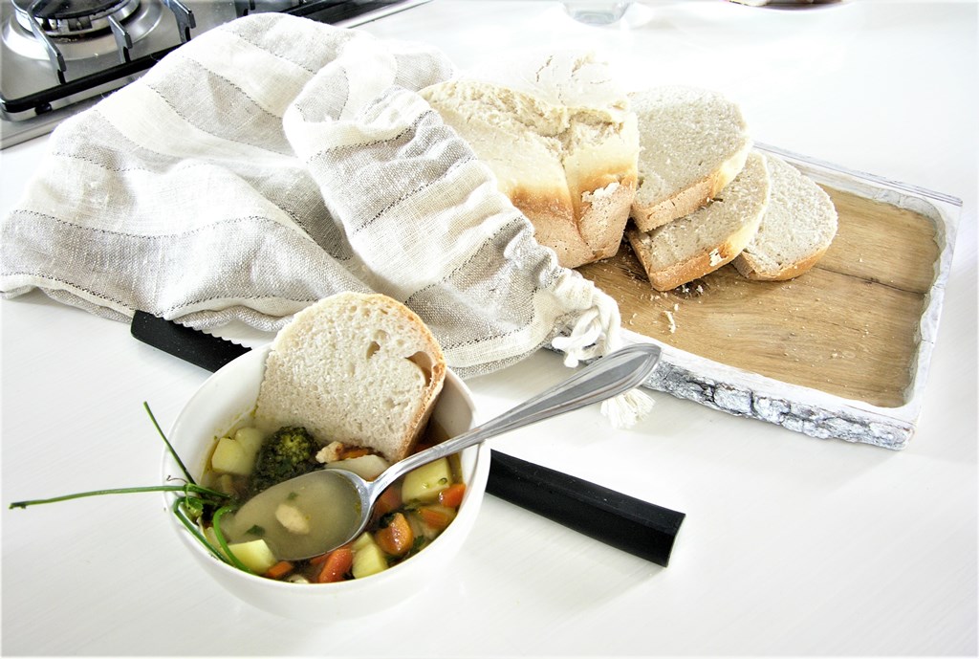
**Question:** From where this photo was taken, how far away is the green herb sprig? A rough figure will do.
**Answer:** Approx. 54 cm

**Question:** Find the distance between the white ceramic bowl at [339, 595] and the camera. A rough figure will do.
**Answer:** Approx. 52 cm

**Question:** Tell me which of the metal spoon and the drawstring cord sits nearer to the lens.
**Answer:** The metal spoon

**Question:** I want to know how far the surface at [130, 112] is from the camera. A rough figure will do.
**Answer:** Approx. 76 cm

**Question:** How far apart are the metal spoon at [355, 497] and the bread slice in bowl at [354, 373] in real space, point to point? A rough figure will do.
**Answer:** Approx. 6 cm

